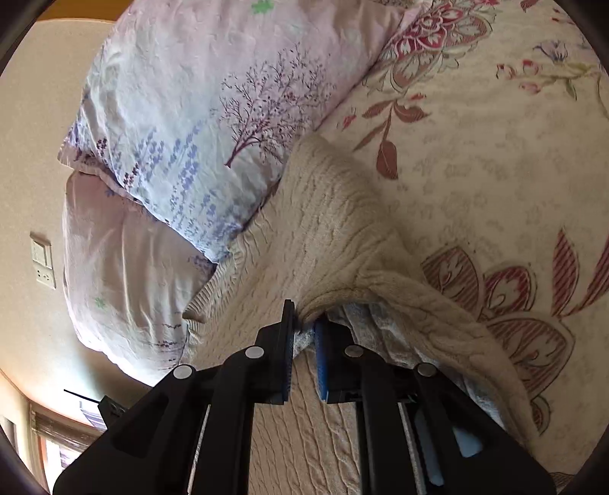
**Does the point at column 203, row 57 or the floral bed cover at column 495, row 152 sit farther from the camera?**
the point at column 203, row 57

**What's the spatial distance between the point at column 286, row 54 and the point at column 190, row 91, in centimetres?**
approximately 10.2 centimetres

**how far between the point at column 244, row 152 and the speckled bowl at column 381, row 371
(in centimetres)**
not in view

